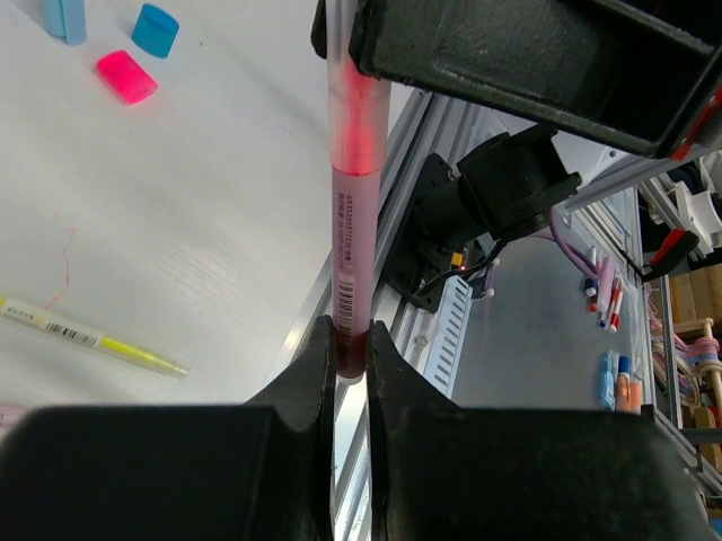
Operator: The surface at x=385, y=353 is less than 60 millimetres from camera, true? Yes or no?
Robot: no
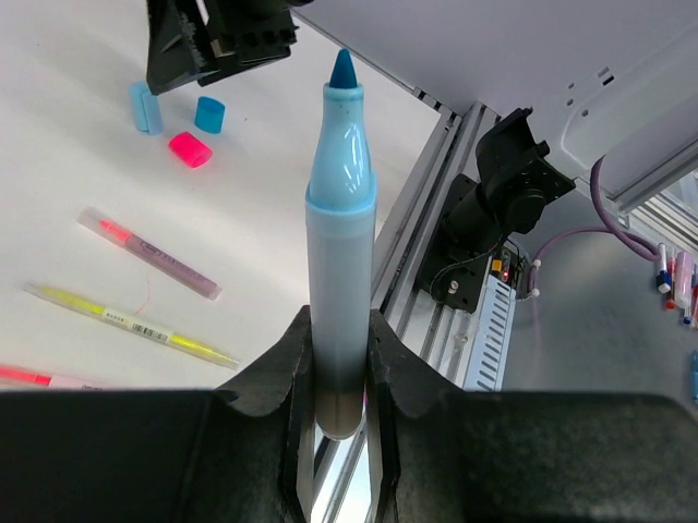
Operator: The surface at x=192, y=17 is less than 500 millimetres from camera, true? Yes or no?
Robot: yes
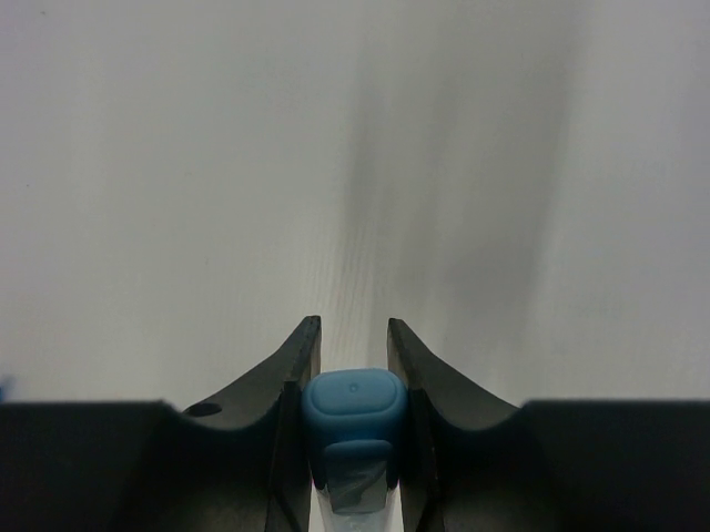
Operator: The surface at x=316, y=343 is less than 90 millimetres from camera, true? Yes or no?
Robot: no
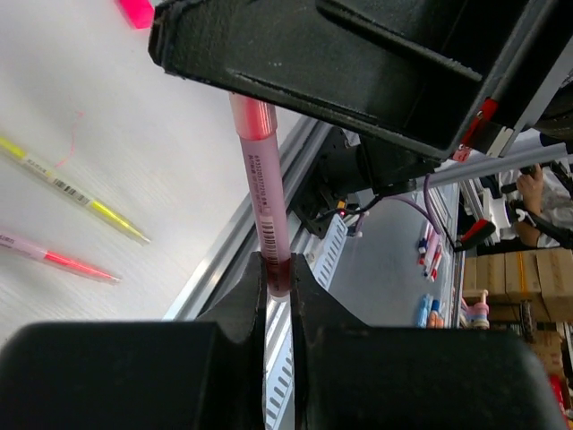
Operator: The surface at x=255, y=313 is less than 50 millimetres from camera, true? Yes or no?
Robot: no
